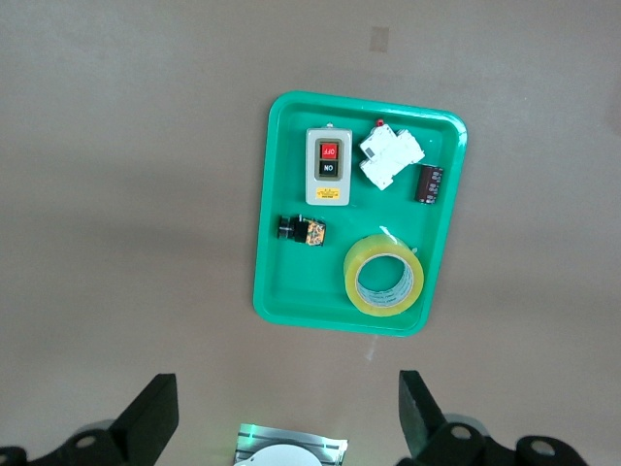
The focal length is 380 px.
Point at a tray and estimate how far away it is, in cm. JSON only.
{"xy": [298, 277], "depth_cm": 57.8}
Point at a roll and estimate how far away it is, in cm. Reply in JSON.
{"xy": [386, 303], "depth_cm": 54.7}
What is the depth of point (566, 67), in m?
0.495
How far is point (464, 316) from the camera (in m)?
0.599
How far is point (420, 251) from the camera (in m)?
0.565
